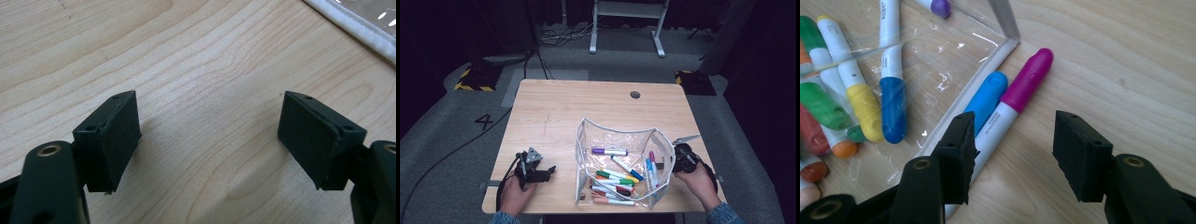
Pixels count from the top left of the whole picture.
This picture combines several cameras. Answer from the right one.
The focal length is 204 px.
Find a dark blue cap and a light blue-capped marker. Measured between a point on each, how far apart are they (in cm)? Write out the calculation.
Dark blue cap: pixel (893, 112), depth: about 14.2 cm
Light blue-capped marker: pixel (986, 95), depth: about 13.4 cm
Gap in the image plane: about 6.8 cm
Depth gap = 14.2 - 13.4 = 0.8 cm
Straight-line distance = sqrt(gap in the image plane^2 + depth gap^2) = sqrt(6.8^2 + 0.8^2) = 6.8 cm
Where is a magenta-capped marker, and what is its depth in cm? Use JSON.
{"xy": [1024, 86], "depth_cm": 13.2}
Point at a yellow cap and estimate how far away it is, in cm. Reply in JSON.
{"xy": [865, 109], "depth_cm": 14.8}
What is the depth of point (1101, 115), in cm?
13.3
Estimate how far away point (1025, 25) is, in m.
0.157
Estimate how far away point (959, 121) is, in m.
0.088
